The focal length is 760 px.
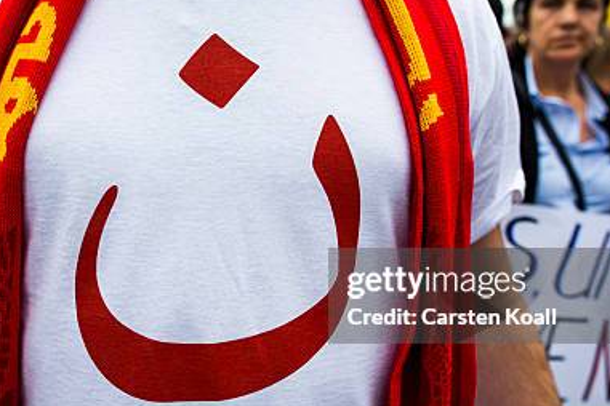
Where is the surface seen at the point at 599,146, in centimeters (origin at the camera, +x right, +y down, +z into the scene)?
(110, -21, 295)

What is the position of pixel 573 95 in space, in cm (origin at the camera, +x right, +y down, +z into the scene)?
(106, -43, 311)

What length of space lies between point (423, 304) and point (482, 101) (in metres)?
0.30

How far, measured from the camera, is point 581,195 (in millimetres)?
2758

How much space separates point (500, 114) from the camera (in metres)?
1.15

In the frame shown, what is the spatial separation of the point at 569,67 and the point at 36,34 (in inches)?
102

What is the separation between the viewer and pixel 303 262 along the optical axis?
36.7 inches

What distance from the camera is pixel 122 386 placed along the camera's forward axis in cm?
90

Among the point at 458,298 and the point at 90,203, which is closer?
the point at 90,203

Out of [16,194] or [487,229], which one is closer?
[16,194]

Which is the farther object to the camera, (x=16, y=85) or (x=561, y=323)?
(x=561, y=323)

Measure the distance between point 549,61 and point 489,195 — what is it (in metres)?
2.09

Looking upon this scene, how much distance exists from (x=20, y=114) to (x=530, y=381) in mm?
862

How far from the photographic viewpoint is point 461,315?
1.11 metres

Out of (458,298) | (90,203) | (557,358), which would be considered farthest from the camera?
(557,358)

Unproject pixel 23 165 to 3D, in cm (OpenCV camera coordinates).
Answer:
(-34, -5, 91)

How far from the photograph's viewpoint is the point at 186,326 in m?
0.89

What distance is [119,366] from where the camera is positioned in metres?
0.90

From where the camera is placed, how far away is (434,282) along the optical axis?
1033 millimetres

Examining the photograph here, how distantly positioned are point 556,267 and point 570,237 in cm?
12

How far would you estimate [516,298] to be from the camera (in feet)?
4.10

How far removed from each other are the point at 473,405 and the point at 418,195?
322mm

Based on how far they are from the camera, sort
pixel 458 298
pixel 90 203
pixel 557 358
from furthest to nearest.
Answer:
pixel 557 358
pixel 458 298
pixel 90 203
